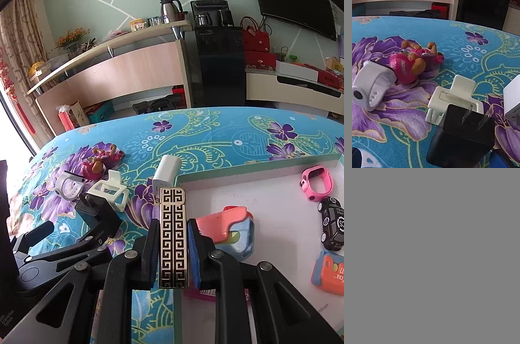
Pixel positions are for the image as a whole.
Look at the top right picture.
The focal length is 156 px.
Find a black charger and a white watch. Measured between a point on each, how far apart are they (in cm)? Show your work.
Black charger: pixel (462, 142), depth ≈ 9.9 cm
White watch: pixel (371, 87), depth ≈ 12.7 cm
Gap in the image plane ≈ 8.1 cm
Depth gap = 12.7 − 9.9 = 2.8 cm
Straight-line distance = √(gap in the image plane² + depth gap²) = √(8.1² + 2.8²) = 8.6 cm
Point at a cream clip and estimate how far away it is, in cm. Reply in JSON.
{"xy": [454, 99], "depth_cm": 14.8}
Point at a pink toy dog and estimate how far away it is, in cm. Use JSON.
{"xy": [411, 64], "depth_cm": 17.4}
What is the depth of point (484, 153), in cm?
10.1
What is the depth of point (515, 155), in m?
0.137
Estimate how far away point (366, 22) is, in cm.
30.8
